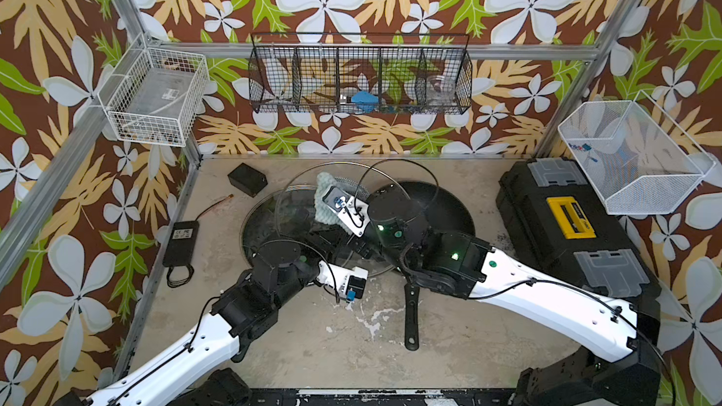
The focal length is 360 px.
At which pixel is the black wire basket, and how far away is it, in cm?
(383, 74), 99.6 cm
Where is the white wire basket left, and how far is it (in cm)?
(155, 95), 87.1 cm
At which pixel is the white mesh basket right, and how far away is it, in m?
(638, 161), 0.832 m
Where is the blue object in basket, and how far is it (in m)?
(366, 100), 0.952 m
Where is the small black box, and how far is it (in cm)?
(243, 177), 114.6 cm
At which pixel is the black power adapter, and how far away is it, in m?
(182, 244), 1.001 m
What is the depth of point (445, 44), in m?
0.950
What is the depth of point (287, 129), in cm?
119.2
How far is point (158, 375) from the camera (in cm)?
45.6
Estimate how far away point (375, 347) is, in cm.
84.6
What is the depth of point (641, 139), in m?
0.823
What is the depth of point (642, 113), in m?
0.811
